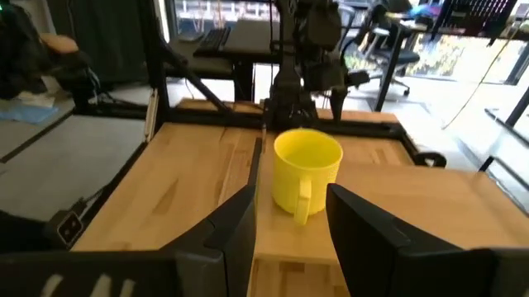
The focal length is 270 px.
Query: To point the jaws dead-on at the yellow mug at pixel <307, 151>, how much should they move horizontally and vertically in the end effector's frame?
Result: Right: 41 mm, down: 78 mm
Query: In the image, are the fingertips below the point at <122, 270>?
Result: No
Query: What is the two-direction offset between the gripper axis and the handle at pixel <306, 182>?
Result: Right: 29 mm, down: 85 mm
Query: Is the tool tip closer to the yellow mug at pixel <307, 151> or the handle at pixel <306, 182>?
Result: The handle
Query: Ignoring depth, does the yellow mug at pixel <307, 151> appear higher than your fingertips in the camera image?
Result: Yes
